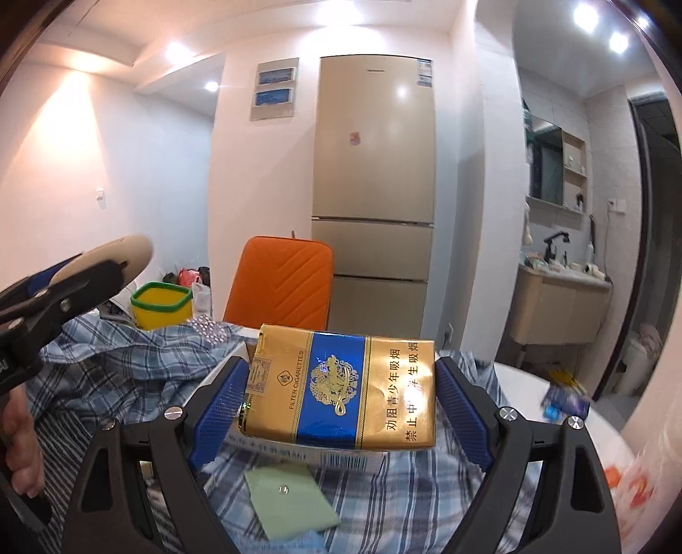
What's the depth to point [410, 201]?
40.3 in
Which one is closer up, point [174, 158] or point [496, 161]?
Point [496, 161]
What's the depth of point [380, 225] in this frame?
41.9 in
